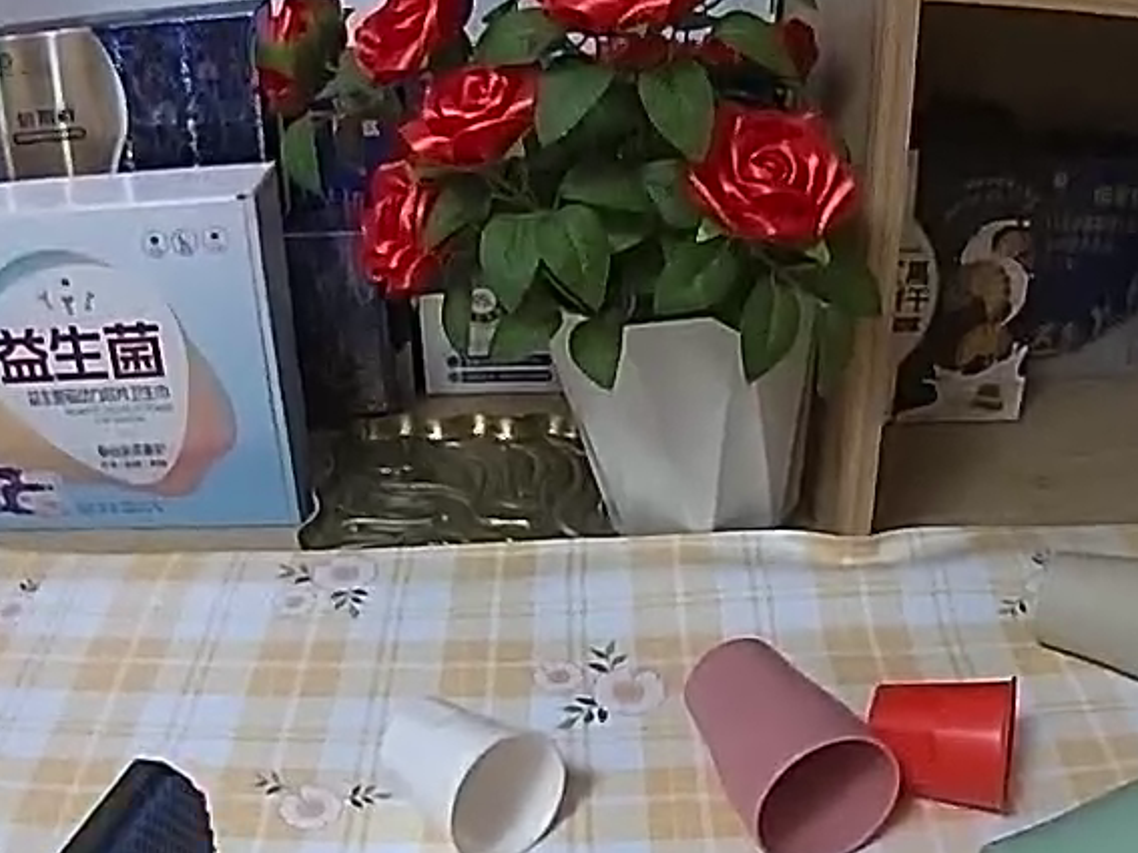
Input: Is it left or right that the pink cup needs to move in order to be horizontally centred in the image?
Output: left
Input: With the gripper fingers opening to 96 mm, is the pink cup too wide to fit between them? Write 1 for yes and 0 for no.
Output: 0
